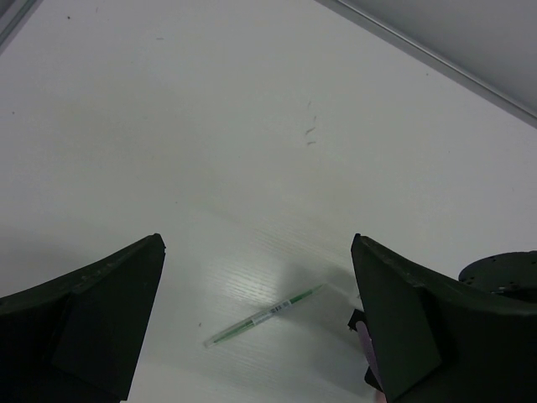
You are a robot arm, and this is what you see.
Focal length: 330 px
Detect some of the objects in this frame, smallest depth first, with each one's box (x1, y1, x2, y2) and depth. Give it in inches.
black round object: [458, 251, 537, 303], 8.1 in
green pen: [204, 284, 324, 348], 14.2 in

